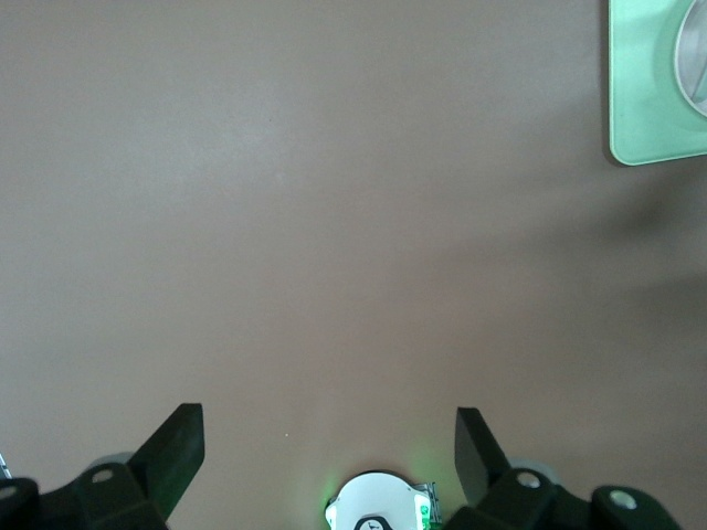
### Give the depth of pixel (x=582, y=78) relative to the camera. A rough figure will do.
576 mm

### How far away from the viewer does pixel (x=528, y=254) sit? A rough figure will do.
641 mm

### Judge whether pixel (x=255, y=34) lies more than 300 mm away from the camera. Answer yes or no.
yes

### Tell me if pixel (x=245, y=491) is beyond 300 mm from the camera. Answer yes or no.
yes

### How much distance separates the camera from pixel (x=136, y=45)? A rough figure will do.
584 mm

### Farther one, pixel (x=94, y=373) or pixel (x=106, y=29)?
pixel (x=94, y=373)

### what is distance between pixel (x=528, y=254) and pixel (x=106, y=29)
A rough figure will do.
676 mm

